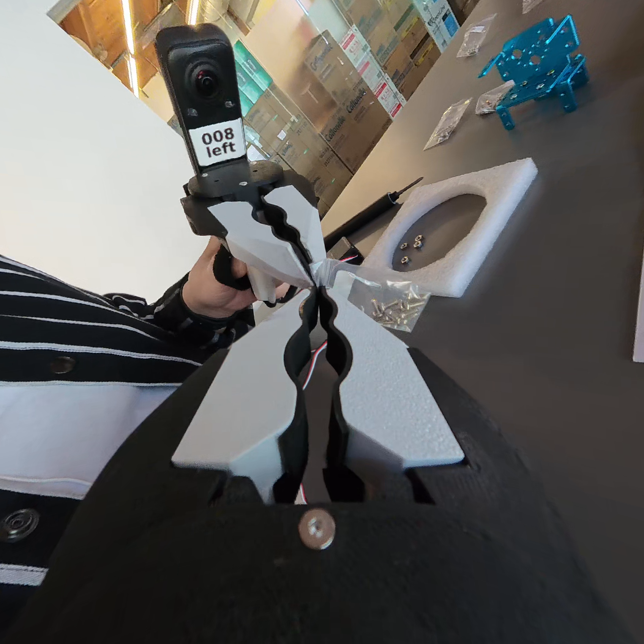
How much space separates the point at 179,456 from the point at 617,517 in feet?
0.469

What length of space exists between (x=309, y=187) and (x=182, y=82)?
0.322ft

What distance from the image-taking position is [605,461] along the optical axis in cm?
11.6

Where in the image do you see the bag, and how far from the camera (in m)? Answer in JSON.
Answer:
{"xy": [388, 300], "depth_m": 0.147}

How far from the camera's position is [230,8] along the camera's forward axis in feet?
16.039

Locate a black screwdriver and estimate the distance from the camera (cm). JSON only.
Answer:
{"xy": [372, 212], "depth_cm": 36.6}

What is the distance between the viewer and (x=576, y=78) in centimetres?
23.7

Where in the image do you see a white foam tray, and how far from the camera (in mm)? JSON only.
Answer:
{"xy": [471, 267], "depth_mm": 206}

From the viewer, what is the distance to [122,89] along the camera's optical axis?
188.7 cm

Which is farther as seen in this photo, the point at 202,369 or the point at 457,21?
the point at 457,21

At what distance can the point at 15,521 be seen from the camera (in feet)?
0.470

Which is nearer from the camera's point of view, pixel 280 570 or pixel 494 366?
pixel 280 570

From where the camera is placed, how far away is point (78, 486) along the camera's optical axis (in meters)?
0.166

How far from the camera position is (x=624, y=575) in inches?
3.88

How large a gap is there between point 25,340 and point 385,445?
27.7 cm

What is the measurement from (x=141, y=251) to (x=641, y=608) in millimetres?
2439

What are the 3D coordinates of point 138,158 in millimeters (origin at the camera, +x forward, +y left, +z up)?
(1978, 1197, 1065)

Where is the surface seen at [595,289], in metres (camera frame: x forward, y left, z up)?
(0.151, -0.135, 0.016)

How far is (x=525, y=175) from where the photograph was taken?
214 millimetres

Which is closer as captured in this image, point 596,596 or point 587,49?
point 596,596
